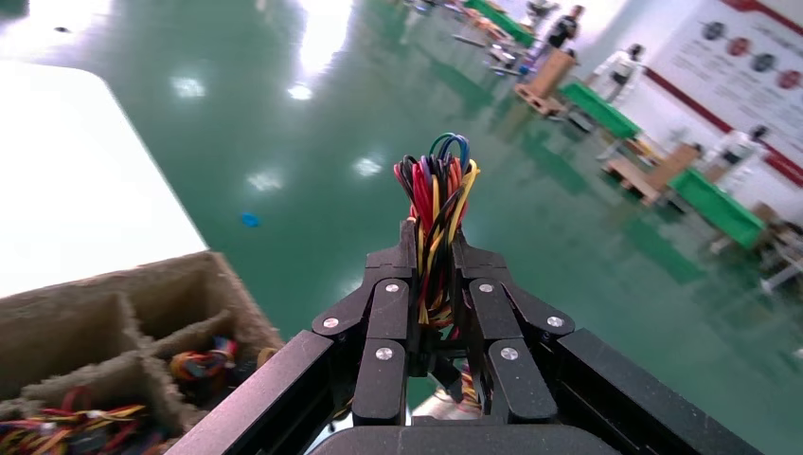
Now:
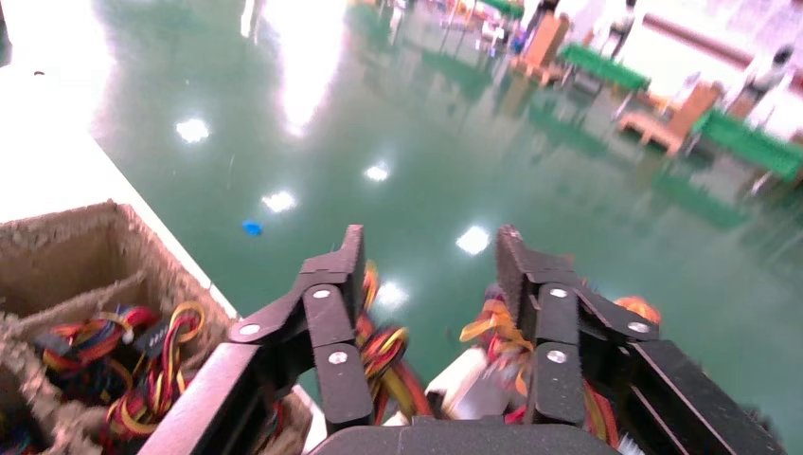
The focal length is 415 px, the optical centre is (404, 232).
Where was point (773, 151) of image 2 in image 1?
[735, 217]
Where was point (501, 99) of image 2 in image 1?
[498, 120]
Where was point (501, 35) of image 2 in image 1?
[508, 59]
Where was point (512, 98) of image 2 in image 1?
[509, 121]
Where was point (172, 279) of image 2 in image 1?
[249, 320]
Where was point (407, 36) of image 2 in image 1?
[419, 40]
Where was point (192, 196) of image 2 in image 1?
[197, 179]
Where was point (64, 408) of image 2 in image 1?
[185, 407]
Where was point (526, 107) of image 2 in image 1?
[521, 133]
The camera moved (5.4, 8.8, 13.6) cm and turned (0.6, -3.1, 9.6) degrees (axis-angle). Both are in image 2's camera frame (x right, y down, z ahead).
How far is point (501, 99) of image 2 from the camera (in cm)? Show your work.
Same point in image 1: (498, 120)
Lens distortion: small
Corrected for the turn = (498, 120) rotated by (-0.6, 3.1, -9.6) degrees = (502, 107)
Parallax in y = 107 - 99 = 8 px, too small to triangulate
Estimated depth ≈ 435.2 cm
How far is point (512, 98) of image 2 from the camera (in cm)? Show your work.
Same point in image 1: (509, 121)
Lens distortion: small
Corrected for the turn = (509, 121) rotated by (-0.6, 3.1, -9.6) degrees = (513, 106)
Parallax in y = 106 - 98 = 8 px, too small to triangulate
Estimated depth ≈ 453.9 cm
